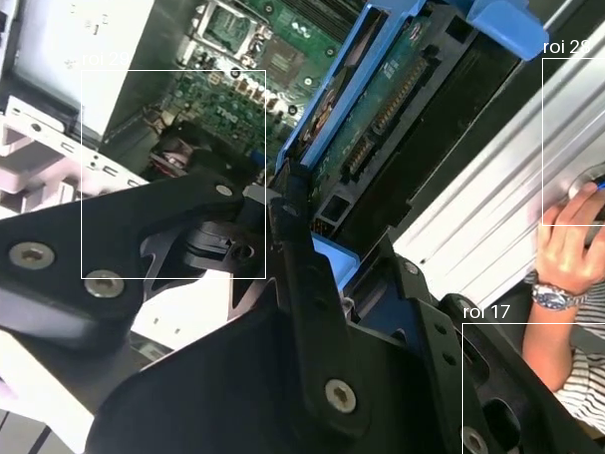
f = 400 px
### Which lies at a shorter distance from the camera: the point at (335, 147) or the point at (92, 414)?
The point at (92, 414) is closest.

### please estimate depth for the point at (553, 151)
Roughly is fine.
About 47 cm from the camera.

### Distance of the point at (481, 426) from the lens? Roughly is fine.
Looks like 7 cm.

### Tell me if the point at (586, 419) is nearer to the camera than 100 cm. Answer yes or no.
yes

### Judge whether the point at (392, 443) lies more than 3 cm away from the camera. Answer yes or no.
yes

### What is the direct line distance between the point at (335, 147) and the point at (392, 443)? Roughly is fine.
Looks like 10 cm.

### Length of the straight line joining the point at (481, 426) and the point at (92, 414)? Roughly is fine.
It comes to 7 cm.

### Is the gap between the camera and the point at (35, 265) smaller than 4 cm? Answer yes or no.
no

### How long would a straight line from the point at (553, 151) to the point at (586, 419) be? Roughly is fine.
Looks like 50 cm.

